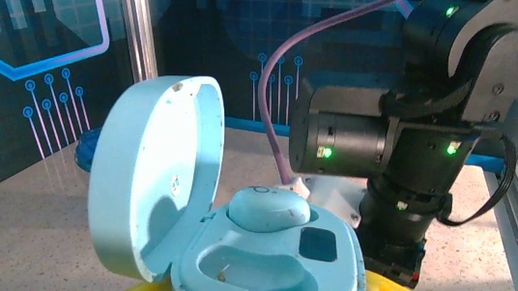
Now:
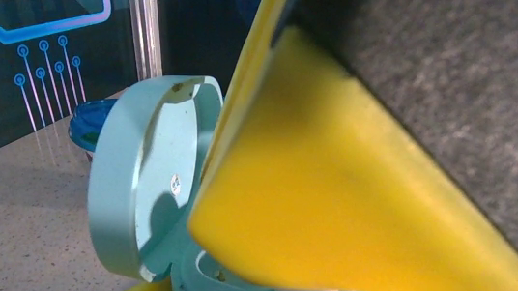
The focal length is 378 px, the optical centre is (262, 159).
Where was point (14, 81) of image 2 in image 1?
[22, 114]
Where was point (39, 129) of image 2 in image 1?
[47, 156]
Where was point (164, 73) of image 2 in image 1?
hidden
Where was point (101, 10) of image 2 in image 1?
[101, 42]
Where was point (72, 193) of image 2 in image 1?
[81, 215]
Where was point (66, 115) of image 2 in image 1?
[71, 142]
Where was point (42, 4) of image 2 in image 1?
[45, 41]
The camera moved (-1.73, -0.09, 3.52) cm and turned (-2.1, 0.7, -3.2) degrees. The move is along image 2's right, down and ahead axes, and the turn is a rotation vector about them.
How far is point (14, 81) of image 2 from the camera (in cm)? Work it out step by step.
Match in image 1: (22, 114)
Lens distortion: small
Corrected for the turn = (22, 114) rotated by (2.1, -0.7, 3.2) degrees = (17, 86)
Parallax in y = 86 − 81 = 5 px, too small to triangulate
Depth ≈ 55.4 cm
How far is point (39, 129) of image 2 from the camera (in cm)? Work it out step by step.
Match in image 1: (47, 156)
Lens distortion: small
Corrected for the turn = (47, 156) rotated by (2.1, -0.7, 3.2) degrees = (41, 130)
Parallax in x = 41 − 39 = 2 px, too small to triangulate
Depth ≈ 61.1 cm
